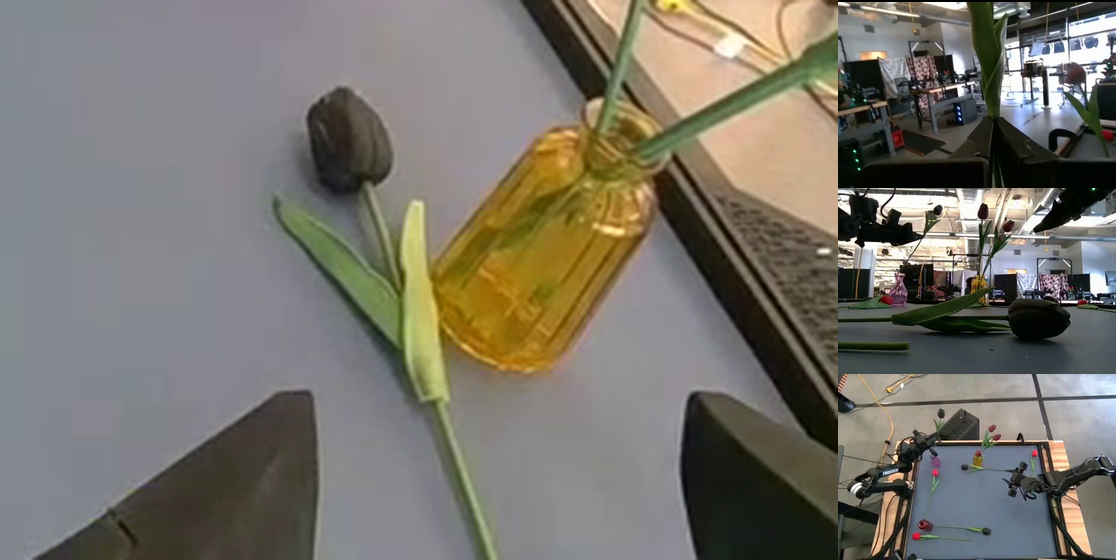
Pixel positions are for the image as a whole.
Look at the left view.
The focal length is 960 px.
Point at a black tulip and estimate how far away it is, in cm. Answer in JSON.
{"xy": [348, 137], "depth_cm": 41.0}
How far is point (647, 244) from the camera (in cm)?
48.5
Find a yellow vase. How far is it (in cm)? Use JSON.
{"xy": [537, 253], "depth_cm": 36.8}
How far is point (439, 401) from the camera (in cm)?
37.0
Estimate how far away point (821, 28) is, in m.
2.921
